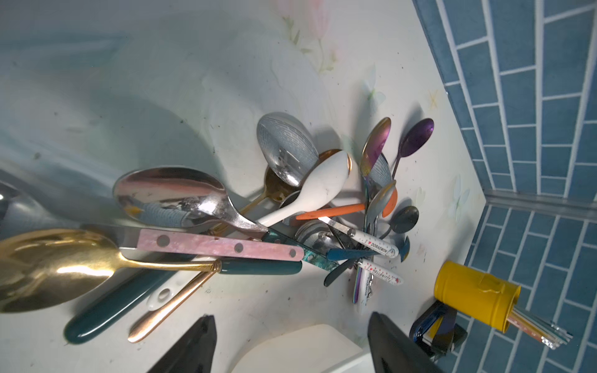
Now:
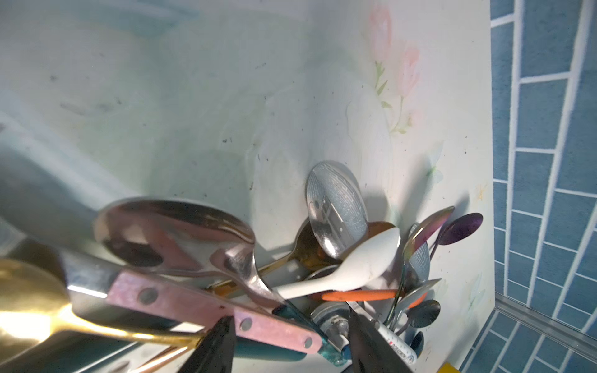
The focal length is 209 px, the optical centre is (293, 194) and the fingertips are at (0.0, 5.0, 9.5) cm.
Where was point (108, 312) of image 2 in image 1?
[144, 254]
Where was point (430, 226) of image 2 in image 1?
[374, 140]
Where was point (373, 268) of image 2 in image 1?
[327, 186]
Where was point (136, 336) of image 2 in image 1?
[170, 266]
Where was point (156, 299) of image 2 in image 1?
[171, 242]
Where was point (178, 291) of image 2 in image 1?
[184, 235]
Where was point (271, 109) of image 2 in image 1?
[208, 87]
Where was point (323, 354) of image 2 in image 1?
[317, 265]
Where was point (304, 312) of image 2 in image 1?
[289, 236]
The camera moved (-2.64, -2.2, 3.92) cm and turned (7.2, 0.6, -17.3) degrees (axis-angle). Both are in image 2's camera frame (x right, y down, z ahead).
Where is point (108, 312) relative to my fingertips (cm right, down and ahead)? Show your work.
Same point in image 1: (144, 254)
Lens distortion: small
Corrected for the turn = (144, 254) rotated by (-7.2, -0.6, 17.3) degrees = (120, 233)
Shift in y = 233 − 312 = -79 px
Pixels from centre = 233 − 194 = 39 px
Depth = (focal length × move down − pixels from centre × move ahead) / shift = (209 × (-2.2) − 39 × 3.92) / (-79) = (-459.8 − 152.88) / (-79) = -612.68 / (-79) = 7.8 cm
Right of the camera ≈ -6.9 cm
Down from the camera ≈ 4.1 cm
Offset = (right, down, depth) − fingertips = (-6.9, 4.1, 7.8) − (0.0, 5.0, 9.5) = (-6.9, -0.9, -1.7) cm
Is that point where the fingertips would close? no
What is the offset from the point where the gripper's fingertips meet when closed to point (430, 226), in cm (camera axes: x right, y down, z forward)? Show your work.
Same point in image 1: (374, 140)
Lens distortion: small
Corrected for the turn = (374, 140) rotated by (-7.2, -0.6, 17.3) degrees = (378, 192)
Shift in x = 378 − 430 = -52 px
Pixels from centre = 378 − 293 = 85 px
Depth = (focal length × move right − pixels from centre × move ahead) / shift = (209 × (-2.64) − 85 × 3.92) / (-52) = (-551.76 − 333.2) / (-52) = -884.96 / (-52) = 17.0 cm
Right of the camera ≈ 11.1 cm
Down from the camera ≈ 2.4 cm
Offset = (right, down, depth) − fingertips = (11.1, 2.4, 17.0) − (0.0, 5.0, 9.5) = (11.1, -2.6, 7.5) cm
Is that point where the fingertips would close? no
